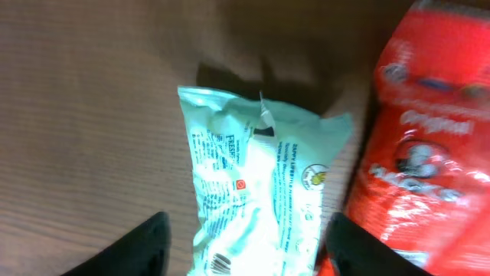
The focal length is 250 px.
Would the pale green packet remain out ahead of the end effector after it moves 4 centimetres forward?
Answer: nope
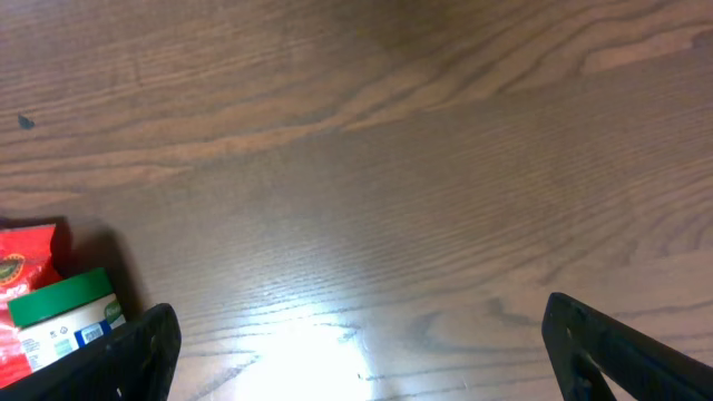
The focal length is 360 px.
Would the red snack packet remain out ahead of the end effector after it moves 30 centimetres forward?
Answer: nope
